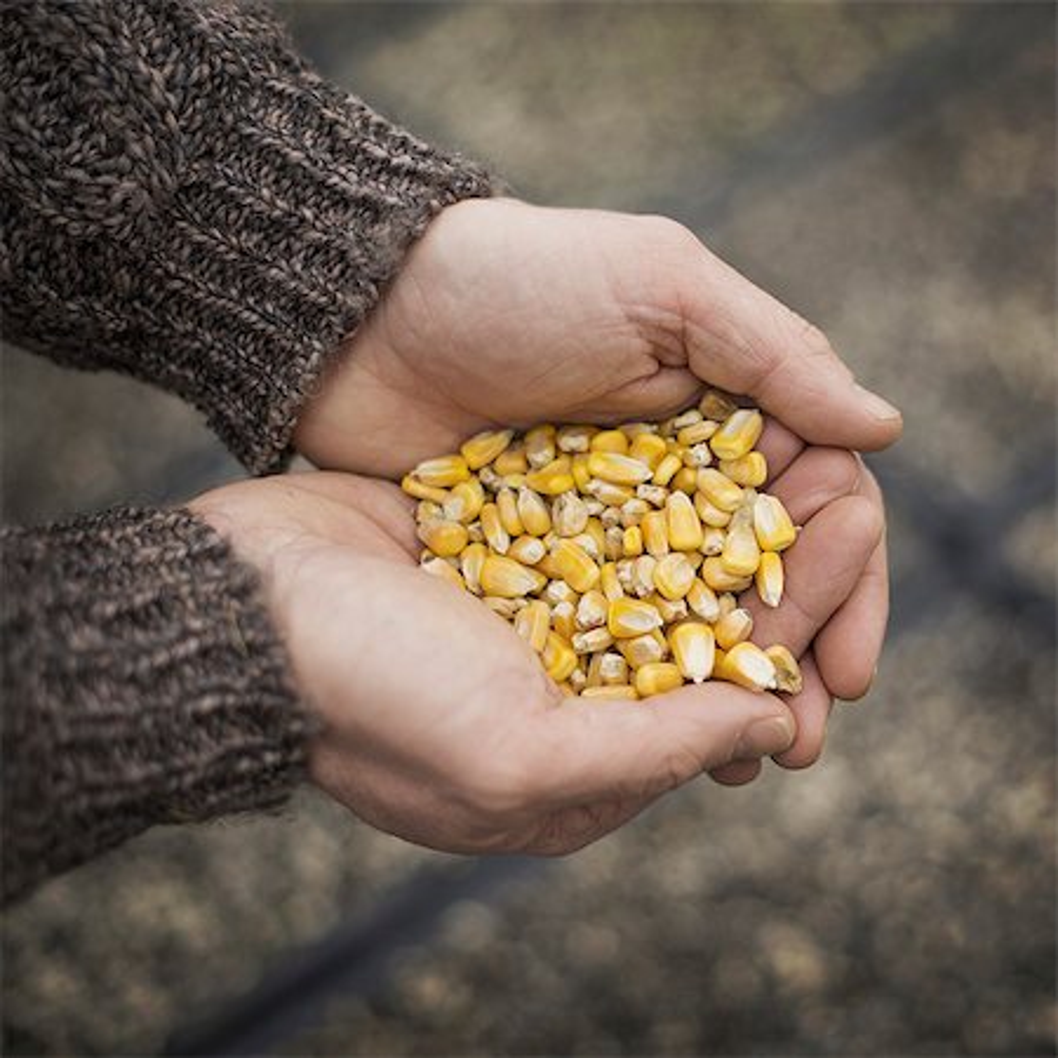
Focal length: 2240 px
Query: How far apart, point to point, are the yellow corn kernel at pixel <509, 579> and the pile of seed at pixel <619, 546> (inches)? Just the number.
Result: 1.0
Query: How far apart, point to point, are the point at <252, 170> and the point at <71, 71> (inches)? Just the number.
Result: 1.7
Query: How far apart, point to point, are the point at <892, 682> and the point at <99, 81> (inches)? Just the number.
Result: 10.6
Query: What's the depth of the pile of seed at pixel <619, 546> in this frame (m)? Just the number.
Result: 0.487
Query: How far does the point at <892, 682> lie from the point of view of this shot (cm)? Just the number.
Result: 60.3
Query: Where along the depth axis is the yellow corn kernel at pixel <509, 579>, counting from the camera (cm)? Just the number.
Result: 48.1
